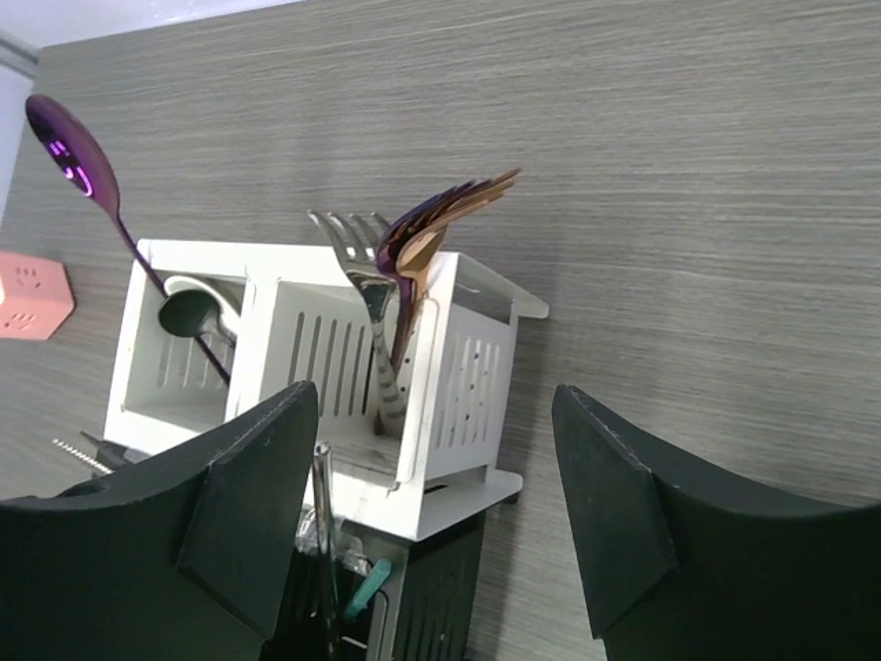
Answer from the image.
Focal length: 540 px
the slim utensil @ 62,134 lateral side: Left.
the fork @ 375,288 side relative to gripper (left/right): Left.
